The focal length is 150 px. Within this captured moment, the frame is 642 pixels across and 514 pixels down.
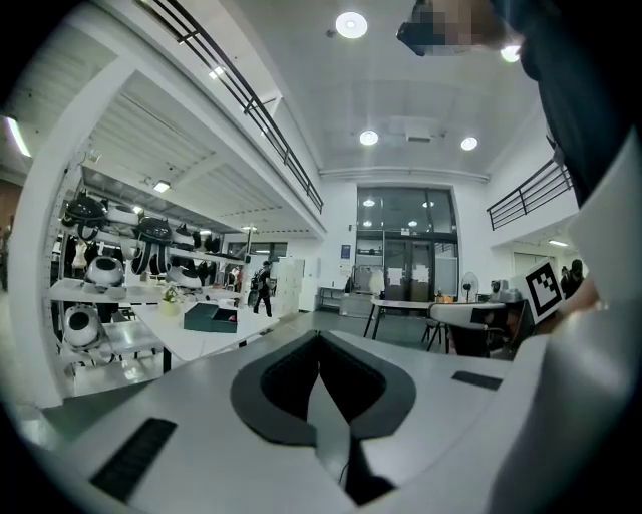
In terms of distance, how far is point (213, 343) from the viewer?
50.1 centimetres

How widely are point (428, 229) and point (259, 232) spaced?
6.017m

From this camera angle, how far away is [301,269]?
466.9cm

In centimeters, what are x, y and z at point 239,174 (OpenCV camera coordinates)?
(-128.9, -137.6, 213.5)

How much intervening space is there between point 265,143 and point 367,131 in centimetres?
309.2

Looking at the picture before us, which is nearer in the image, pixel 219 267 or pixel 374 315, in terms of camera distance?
pixel 219 267

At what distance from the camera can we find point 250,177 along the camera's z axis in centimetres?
192.1

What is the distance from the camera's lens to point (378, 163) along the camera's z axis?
4.386m

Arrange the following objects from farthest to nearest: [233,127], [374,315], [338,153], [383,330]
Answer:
1. [338,153]
2. [374,315]
3. [383,330]
4. [233,127]

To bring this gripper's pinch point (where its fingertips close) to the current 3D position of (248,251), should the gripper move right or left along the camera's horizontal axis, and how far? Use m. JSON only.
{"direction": "left", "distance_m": 0.918}

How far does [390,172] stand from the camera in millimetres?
4391

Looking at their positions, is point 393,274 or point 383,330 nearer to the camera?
point 383,330

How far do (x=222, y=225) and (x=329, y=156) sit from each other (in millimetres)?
4326

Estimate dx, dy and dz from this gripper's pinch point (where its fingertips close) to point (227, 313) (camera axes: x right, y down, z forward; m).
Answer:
(-0.566, 0.290, 0.711)

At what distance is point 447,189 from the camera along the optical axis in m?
4.246

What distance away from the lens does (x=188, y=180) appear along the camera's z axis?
1.850m

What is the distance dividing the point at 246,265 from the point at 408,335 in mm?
3107

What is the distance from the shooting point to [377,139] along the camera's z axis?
10.873 feet

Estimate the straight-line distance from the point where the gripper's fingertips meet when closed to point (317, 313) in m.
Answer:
4.237

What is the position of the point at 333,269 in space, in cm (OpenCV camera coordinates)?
(48.6, 36.3, 469.9)

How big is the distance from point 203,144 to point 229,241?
16.554 feet

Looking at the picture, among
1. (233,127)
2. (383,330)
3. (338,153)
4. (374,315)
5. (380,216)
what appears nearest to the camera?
(233,127)

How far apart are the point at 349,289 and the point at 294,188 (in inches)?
123.10

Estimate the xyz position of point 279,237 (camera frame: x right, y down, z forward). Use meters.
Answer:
(-1.394, -0.744, 5.346)

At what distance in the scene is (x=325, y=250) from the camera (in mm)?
4874

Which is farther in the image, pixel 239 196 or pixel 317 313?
pixel 317 313

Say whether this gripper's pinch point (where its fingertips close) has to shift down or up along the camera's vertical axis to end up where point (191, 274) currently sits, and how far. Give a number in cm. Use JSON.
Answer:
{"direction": "down", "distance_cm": 11.2}
